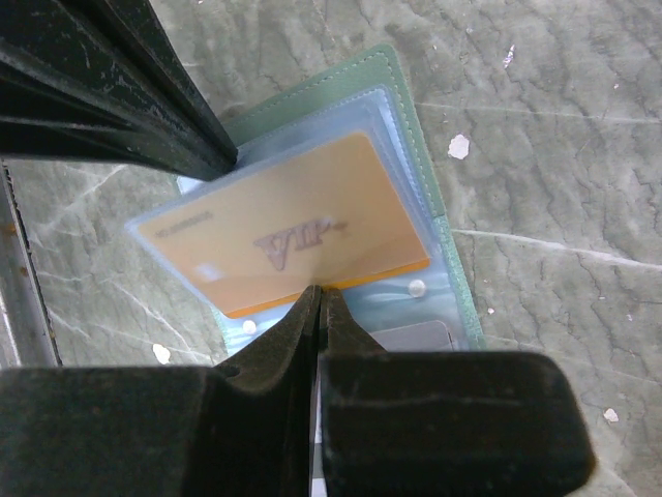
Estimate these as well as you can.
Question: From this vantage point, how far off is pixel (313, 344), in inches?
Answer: 3.9 inches

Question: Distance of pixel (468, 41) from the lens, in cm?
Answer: 12.7 centimetres

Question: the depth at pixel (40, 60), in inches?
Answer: 2.8 inches

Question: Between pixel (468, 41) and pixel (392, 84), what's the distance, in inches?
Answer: 1.0 inches

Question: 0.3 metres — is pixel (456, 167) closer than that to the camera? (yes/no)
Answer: yes

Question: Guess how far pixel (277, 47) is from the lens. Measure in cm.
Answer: 15.0 centimetres

